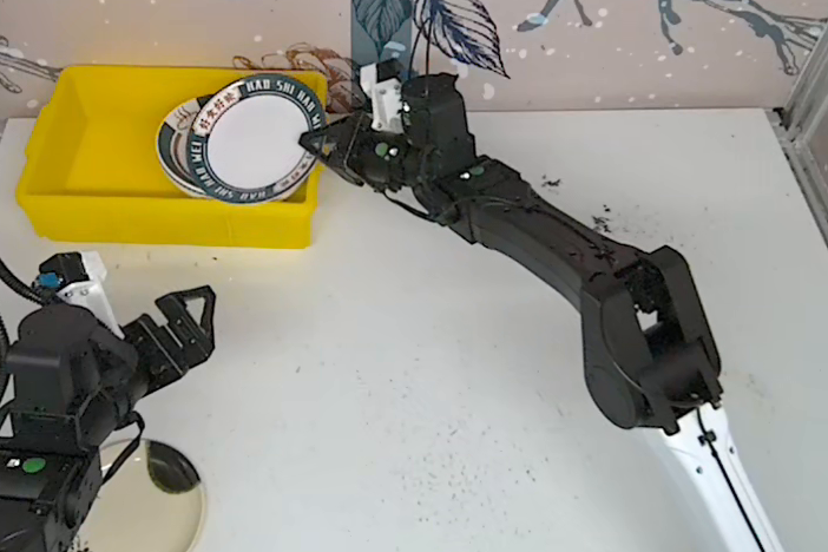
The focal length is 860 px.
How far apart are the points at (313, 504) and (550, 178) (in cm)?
55.3
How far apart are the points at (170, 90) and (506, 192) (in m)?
0.572
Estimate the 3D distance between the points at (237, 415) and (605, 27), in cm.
71.6
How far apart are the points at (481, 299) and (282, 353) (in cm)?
24.2
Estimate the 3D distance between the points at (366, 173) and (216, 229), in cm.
22.2
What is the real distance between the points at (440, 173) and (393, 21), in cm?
36.9
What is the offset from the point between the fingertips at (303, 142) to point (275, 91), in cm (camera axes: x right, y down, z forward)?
-3.9, -6.8, 5.6
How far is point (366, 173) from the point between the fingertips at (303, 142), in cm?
10.8
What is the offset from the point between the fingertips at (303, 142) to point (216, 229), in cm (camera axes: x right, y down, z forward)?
-11.1, 10.7, 3.6
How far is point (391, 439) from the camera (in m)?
0.934
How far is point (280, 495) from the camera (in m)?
0.890
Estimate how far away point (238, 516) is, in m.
0.873
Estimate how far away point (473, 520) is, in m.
0.873
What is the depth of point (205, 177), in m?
1.054
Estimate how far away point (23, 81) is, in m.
1.236
